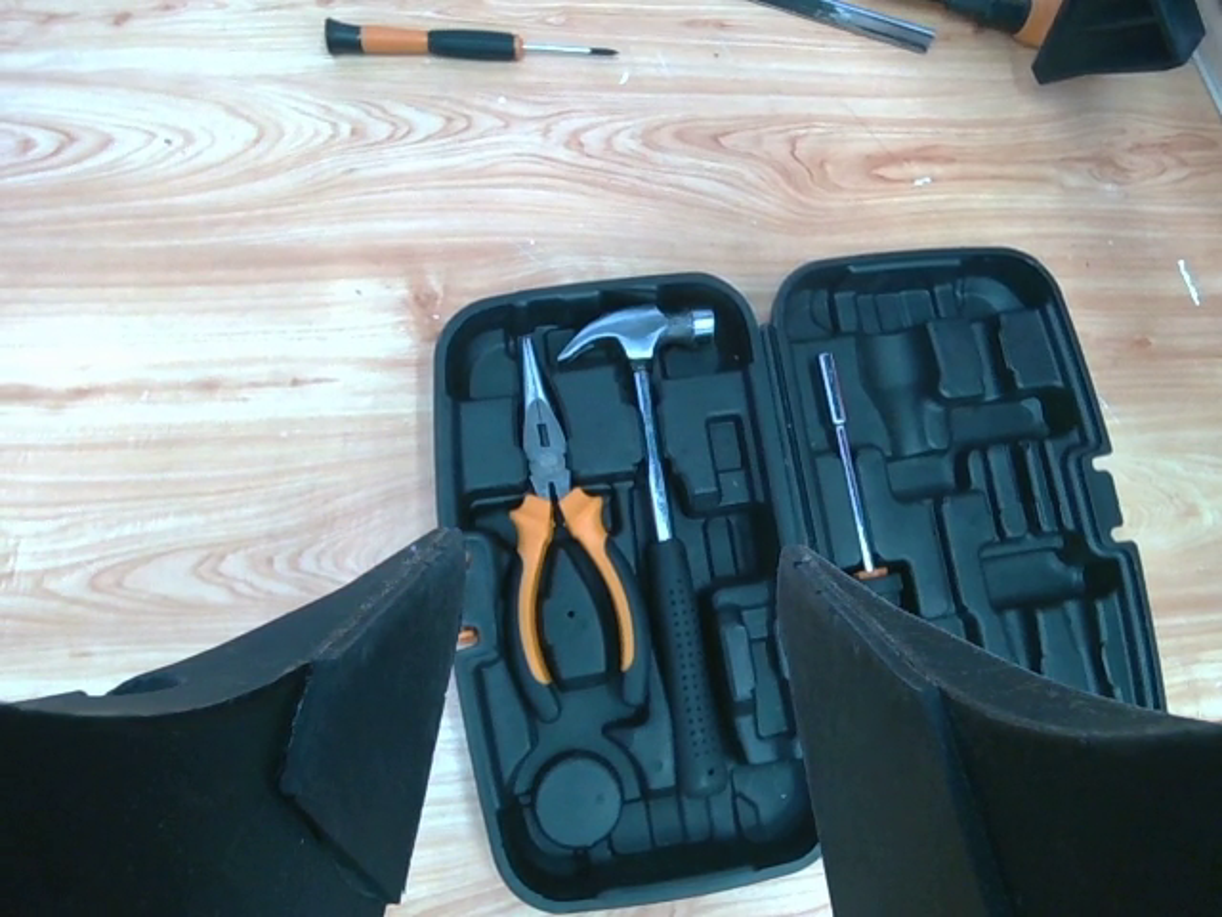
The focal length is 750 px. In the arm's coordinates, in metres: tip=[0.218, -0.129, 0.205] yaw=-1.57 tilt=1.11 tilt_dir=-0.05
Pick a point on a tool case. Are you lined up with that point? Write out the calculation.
Tool case: pixel (978, 434)
Where the gripper would land if lowered vertically: (577, 600)
Offset right in the picture ≈ 0.189 m
Offset up in the picture ≈ 0.084 m
Picture right, in the arm's axes = (cos(yaw), sin(yaw)) = (cos(-1.57), sin(-1.57)) = (0.001, -1.000)
Picture up, in the arm's axes = (-sin(yaw), cos(yaw)) = (1.000, 0.001)
Move = offset right * picture right + offset up * picture up = 0.189 * (0.001, -1.000) + 0.084 * (1.000, 0.001) = (0.084, -0.189) m
New position = tip + move = (0.218, -0.129) + (0.084, -0.189) = (0.302, -0.318) m
Distance to move = sqrt(0.084^2 + (-0.189)^2) = 0.207 m
Lined up (within 0.02 m)? 0.207 >= 0.02, so no
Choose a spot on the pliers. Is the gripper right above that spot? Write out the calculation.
Pliers: pixel (545, 444)
Where the gripper would land if lowered vertically: (577, 600)
Offset right in the picture ≈ -0.017 m
Offset up in the picture ≈ 0.065 m
Picture right, in the arm's axes = (cos(yaw), sin(yaw)) = (cos(-1.57), sin(-1.57)) = (0.001, -1.000)
Picture up, in the arm's axes = (-sin(yaw), cos(yaw)) = (1.000, 0.001)
Move = offset right * picture right + offset up * picture up = -0.017 * (0.001, -1.000) + 0.065 * (1.000, 0.001) = (0.065, 0.017) m
New position = tip + move = (0.218, -0.129) + (0.065, 0.017) = (0.283, -0.112) m
Distance to move = sqrt(0.065^2 + 0.017^2) = 0.067 m
Lined up (within 0.02 m)? 0.067 >= 0.02, so no
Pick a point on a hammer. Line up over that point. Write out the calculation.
Hammer: pixel (642, 329)
Where the gripper would land if lowered vertically: (577, 600)
Offset right in the picture ≈ 0.024 m
Offset up in the picture ≈ 0.120 m
Picture right, in the arm's axes = (cos(yaw), sin(yaw)) = (cos(-1.57), sin(-1.57)) = (0.001, -1.000)
Picture up, in the arm's axes = (-sin(yaw), cos(yaw)) = (1.000, 0.001)
Move = offset right * picture right + offset up * picture up = 0.024 * (0.001, -1.000) + 0.120 * (1.000, 0.001) = (0.120, -0.024) m
New position = tip + move = (0.218, -0.129) + (0.120, -0.024) = (0.338, -0.153) m
Distance to move = sqrt(0.120^2 + (-0.024)^2) = 0.122 m
Lined up before moving (within 0.02 m)? 0.122 >= 0.02, so no
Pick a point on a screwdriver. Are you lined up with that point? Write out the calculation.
Screwdriver: pixel (346, 39)
Where the gripper would land if lowered vertically: (577, 600)
Offset right in the picture ≈ -0.124 m
Offset up in the picture ≈ 0.263 m
Picture right, in the arm's axes = (cos(yaw), sin(yaw)) = (cos(-1.57), sin(-1.57)) = (0.001, -1.000)
Picture up, in the arm's axes = (-sin(yaw), cos(yaw)) = (1.000, 0.001)
Move = offset right * picture right + offset up * picture up = -0.124 * (0.001, -1.000) + 0.263 * (1.000, 0.001) = (0.263, 0.124) m
New position = tip + move = (0.218, -0.129) + (0.263, 0.124) = (0.481, -0.005) m
Distance to move = sqrt(0.263^2 + 0.124^2) = 0.291 m
Lined up (within 0.02 m)? 0.291 >= 0.02, so no
